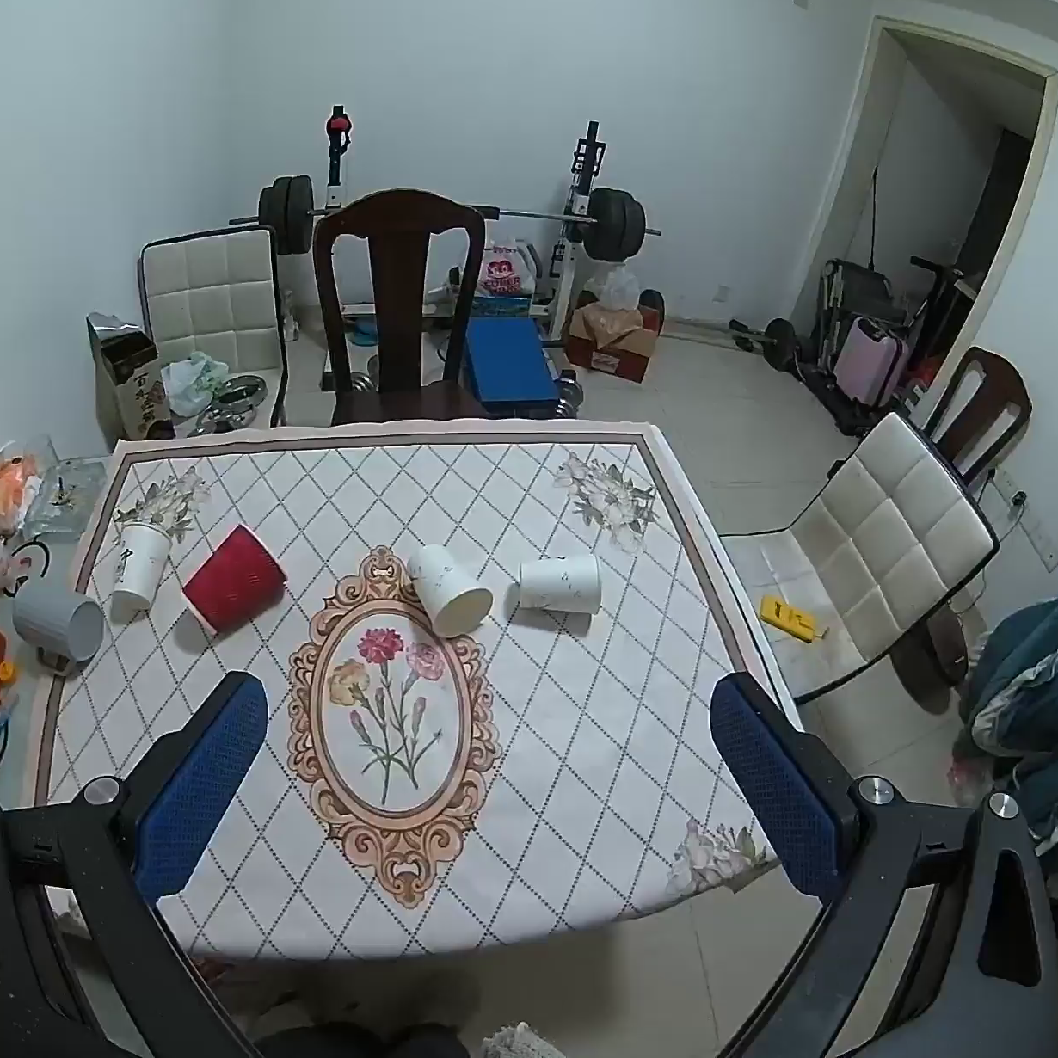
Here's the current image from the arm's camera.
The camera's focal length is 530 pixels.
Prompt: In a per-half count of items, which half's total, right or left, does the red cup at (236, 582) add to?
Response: left

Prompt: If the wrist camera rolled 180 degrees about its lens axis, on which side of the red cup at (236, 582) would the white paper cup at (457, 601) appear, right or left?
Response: left

